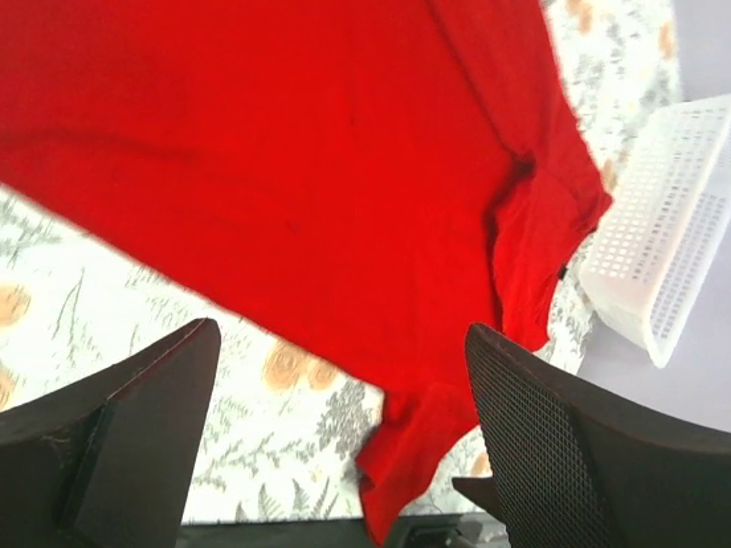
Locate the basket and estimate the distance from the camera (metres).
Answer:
[677,224], 0.631 metres

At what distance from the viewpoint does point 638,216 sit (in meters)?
0.678

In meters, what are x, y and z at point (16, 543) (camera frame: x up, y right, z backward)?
(-0.033, -0.043, -0.061)

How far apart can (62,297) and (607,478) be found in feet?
0.739

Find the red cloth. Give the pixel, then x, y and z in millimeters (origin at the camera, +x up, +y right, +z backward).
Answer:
[258, 143], at (69, -57, -272)

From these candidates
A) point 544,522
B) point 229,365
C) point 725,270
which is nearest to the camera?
point 544,522

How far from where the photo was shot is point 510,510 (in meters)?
0.109

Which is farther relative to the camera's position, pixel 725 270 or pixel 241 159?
pixel 725 270

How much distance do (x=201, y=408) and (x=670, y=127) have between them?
0.756 metres

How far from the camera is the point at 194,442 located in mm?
127

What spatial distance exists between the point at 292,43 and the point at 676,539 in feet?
0.879

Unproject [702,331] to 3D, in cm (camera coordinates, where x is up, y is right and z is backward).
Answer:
(-8.8, 51.7, -81.5)

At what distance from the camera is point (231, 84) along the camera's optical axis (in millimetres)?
249

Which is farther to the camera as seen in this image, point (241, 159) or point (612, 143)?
point (612, 143)

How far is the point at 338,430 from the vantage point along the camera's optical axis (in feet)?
1.337

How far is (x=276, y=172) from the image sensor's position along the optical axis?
0.287 metres

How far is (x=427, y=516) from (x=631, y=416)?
1.848ft

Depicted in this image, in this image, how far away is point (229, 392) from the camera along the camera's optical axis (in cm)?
31.2

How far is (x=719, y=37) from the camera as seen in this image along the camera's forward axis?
74.5cm
